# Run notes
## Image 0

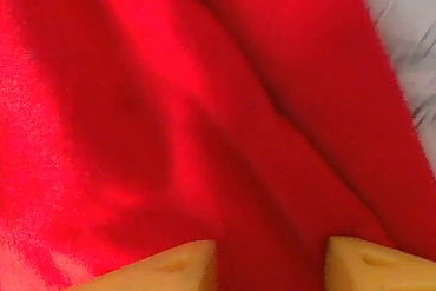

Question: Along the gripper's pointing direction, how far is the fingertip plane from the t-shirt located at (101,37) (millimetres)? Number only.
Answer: 22

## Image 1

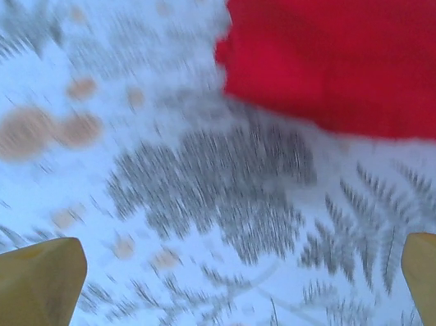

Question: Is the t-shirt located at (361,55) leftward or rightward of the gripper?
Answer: right

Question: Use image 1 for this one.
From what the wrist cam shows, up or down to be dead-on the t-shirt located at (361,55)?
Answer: up

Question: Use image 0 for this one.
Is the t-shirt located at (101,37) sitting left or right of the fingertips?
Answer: left

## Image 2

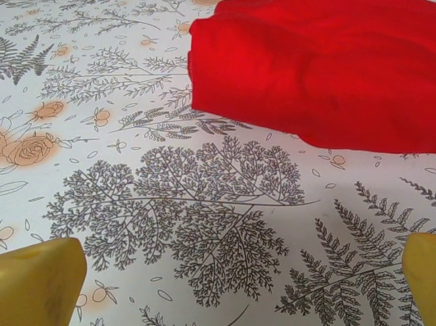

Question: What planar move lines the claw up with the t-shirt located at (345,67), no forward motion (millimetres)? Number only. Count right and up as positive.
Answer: +64, +23

